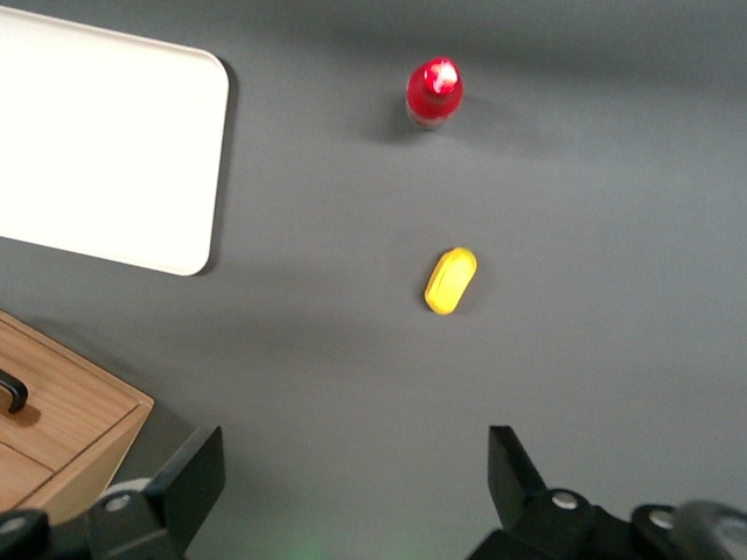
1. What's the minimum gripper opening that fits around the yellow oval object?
41 millimetres
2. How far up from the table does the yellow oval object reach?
46 millimetres
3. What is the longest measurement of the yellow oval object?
81 millimetres
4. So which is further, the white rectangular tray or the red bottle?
The white rectangular tray
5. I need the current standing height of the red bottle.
177 millimetres
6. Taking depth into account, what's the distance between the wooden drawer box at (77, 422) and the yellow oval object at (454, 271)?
472 millimetres
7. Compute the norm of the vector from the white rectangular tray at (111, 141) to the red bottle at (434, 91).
412 millimetres
